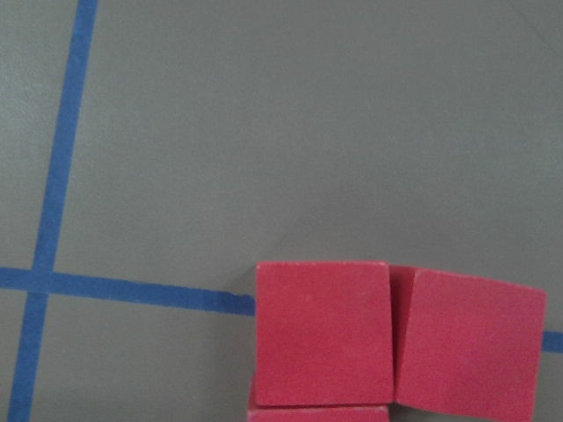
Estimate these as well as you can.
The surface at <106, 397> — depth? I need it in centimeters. about 19 cm
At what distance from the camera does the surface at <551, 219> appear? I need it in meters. about 0.21 m
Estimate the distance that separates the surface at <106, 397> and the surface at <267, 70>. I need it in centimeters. about 18 cm
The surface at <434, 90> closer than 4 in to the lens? no
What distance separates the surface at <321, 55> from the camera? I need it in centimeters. about 21 cm
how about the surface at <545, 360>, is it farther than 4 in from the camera yes
